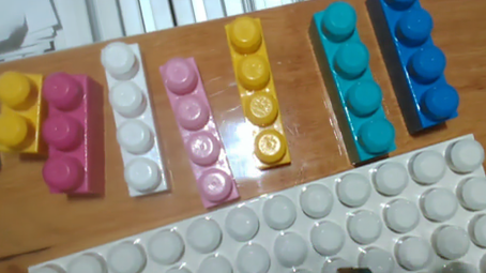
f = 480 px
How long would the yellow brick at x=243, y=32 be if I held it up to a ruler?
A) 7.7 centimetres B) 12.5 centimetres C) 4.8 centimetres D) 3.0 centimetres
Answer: B) 12.5 centimetres
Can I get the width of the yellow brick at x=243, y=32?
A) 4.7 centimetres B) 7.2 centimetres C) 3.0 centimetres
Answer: C) 3.0 centimetres
